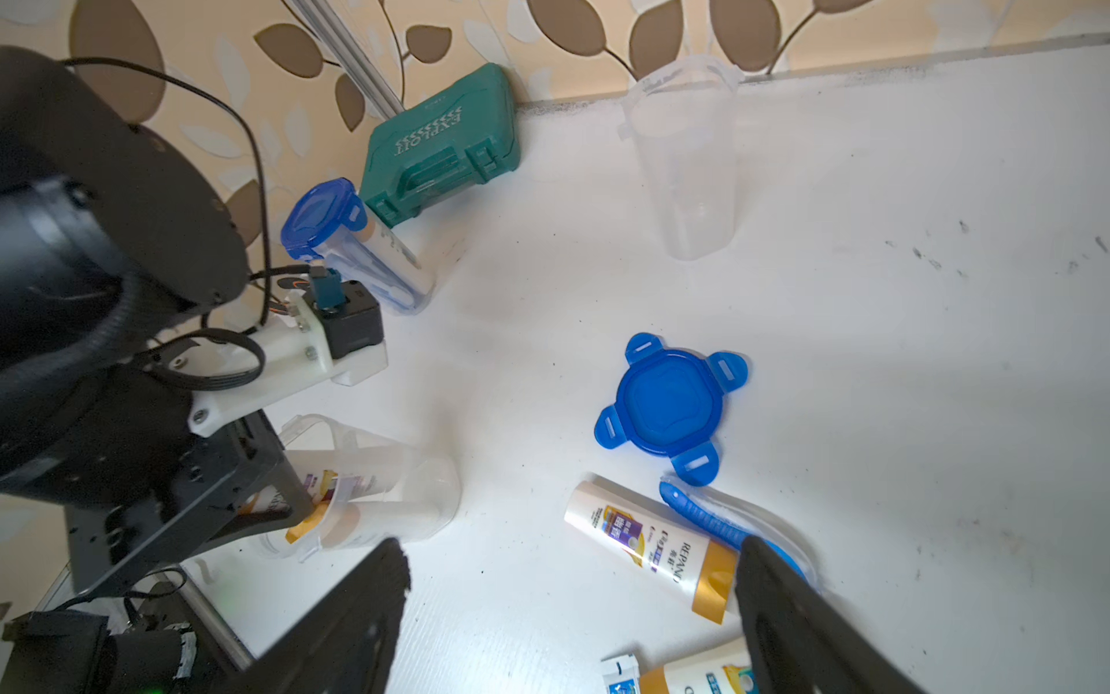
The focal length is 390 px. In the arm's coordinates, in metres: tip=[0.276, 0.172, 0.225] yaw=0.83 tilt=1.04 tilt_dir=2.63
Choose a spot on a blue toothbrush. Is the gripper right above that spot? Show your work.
Blue toothbrush: pixel (702, 517)
Going straight down, the gripper lands at: (673, 579)
Error right in the picture ≈ 0.022 m
Error up in the picture ≈ 0.035 m
Picture right, in the arm's axes = (cos(yaw), sin(yaw)) = (cos(0.83), sin(0.83)) = (0.675, 0.738)
Picture up, in the arm's axes = (-sin(yaw), cos(yaw)) = (-0.738, 0.675)
Move = error right × picture right + error up × picture up = 0.022 × (0.675, 0.738) + 0.035 × (-0.738, 0.675) = (-0.011, 0.040) m
New position = tip + move = (0.276, 0.172) + (-0.011, 0.040) = (0.265, 0.212) m
Length of the move = √((-0.011)² + 0.040²) = 0.041 m
Lined up (within 0.02 m)? 0.041 ≥ 0.02, so no
